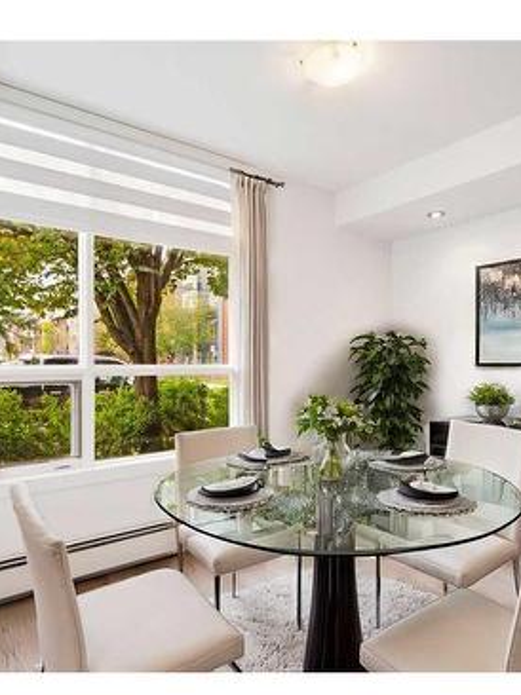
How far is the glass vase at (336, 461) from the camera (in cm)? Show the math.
Opposite edges: (341, 436), (330, 481)
Physical span ≈ 19.3 cm
Span in pixels = √((341 - 330)² + (481 - 436)²) = 46 px
Focal length ≈ 470 px
Distance from the camera = focal length · physical span / span in pixels = 470 · 19.3 / 46 = 197.2 cm
